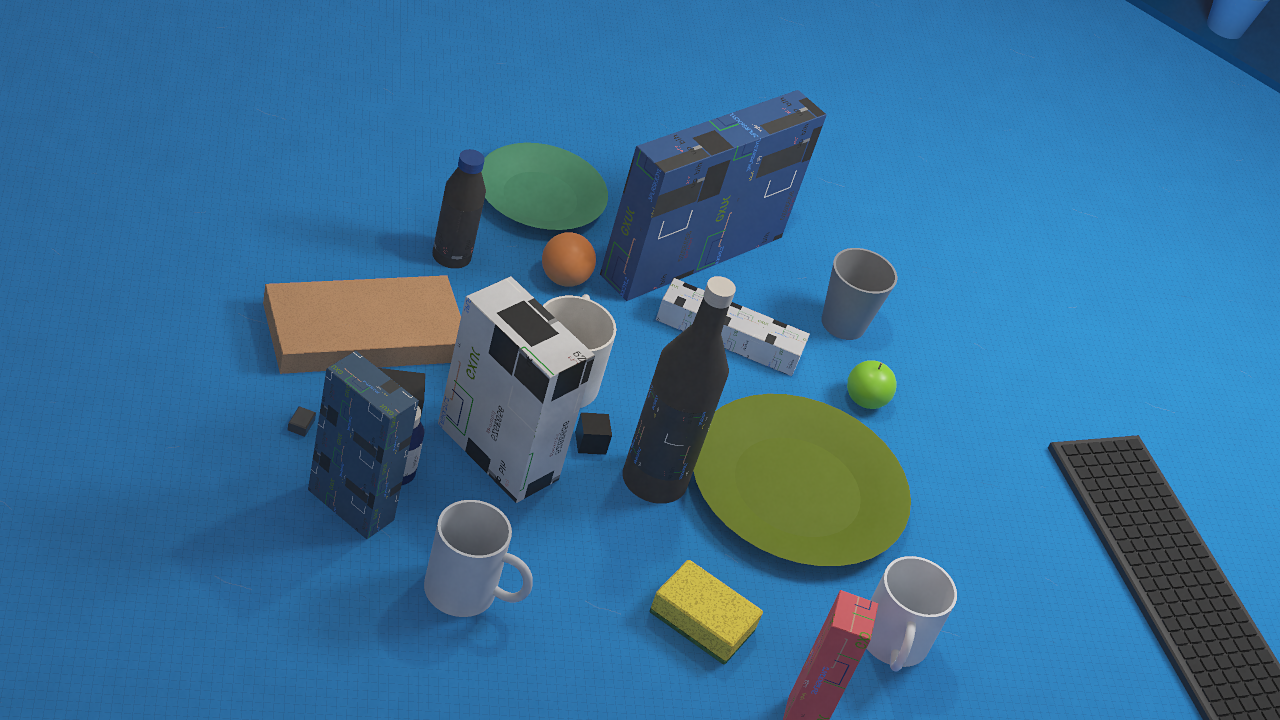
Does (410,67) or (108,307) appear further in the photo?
(410,67)

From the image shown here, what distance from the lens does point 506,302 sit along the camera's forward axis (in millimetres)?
1965

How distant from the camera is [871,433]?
2213 millimetres

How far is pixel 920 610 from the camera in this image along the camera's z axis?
2036 mm

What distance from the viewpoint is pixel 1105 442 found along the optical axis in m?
2.301

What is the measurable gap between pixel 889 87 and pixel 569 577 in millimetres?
1118

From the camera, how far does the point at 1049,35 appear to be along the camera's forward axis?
117.76 inches

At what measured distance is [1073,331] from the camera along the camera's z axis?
2.469 metres

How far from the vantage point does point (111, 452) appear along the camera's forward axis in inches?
77.26

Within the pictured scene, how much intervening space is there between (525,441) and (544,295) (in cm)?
35.0

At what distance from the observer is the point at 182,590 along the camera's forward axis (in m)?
1.859

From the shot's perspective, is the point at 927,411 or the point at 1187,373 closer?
the point at 927,411

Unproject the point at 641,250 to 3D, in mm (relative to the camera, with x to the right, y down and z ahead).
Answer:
(2, -133, 2254)

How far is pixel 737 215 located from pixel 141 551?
870 mm

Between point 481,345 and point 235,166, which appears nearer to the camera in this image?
point 481,345

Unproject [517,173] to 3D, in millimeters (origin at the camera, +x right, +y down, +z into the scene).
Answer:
(-161, -244, 2434)

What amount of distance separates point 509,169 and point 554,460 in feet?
1.770
